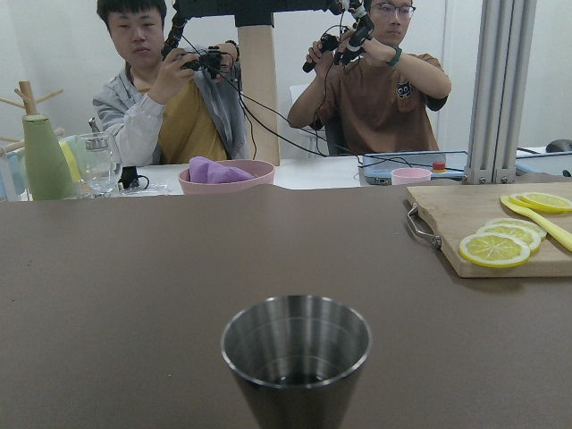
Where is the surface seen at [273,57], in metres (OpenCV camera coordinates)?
(-0.036, -0.456, 1.189)

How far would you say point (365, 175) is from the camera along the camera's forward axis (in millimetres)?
1022

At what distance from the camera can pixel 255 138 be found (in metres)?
1.23

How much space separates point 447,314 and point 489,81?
1.288ft

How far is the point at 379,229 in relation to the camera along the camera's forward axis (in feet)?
1.64

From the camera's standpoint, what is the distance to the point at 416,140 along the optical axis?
1.58 metres

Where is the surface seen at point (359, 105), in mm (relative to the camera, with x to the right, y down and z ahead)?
(275, -420, 1560)

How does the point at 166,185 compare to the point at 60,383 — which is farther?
the point at 166,185

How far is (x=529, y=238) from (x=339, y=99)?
1.27m

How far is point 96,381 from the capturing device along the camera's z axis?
0.922 feet

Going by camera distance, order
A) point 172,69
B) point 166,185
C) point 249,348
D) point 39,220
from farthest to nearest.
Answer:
point 172,69
point 166,185
point 39,220
point 249,348

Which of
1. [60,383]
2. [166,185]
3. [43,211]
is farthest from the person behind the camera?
[166,185]

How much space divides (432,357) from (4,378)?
0.30 metres

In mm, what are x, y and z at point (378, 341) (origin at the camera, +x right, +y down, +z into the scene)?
(67, 92, 305)

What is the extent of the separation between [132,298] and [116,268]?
0.07 metres

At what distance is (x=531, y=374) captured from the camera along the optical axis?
0.871ft

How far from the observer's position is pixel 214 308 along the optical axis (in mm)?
358

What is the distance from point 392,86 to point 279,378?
1.51m

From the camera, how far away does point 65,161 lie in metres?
0.79

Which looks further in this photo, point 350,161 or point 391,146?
point 391,146

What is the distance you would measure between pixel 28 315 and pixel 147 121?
0.97m

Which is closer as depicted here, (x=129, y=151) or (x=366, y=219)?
(x=366, y=219)

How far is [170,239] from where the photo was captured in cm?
50.4
